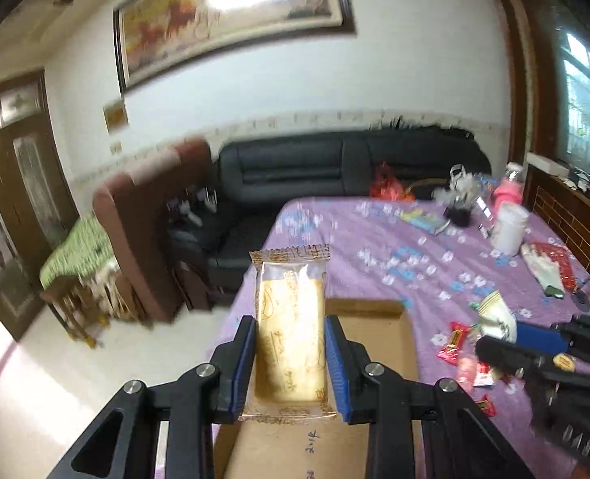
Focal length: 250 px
Input: Find the black sofa. Give the pixel, then the depth in m. If something is missing from the image, reply null.
Output: column 332, row 172, 1.44 meters
Input: Which of the two, the spot at pixel column 225, row 391 or the spot at pixel column 101, row 354, is further from the camera? Reply in plain English.
Output: The spot at pixel column 101, row 354 sits farther back.
